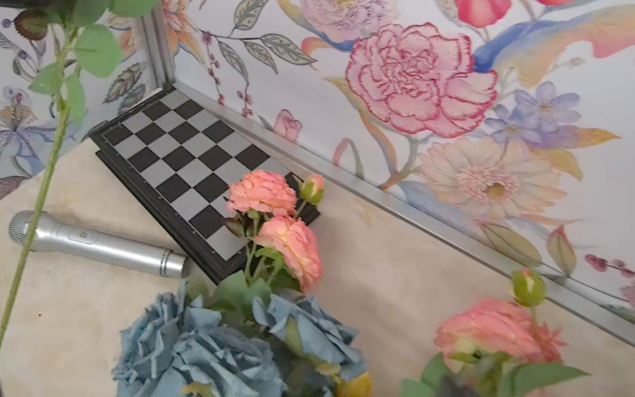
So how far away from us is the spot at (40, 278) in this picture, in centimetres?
48.2 centimetres
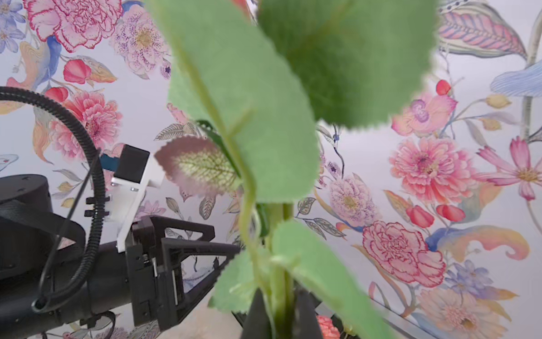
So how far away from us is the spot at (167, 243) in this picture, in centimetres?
28.4 centimetres
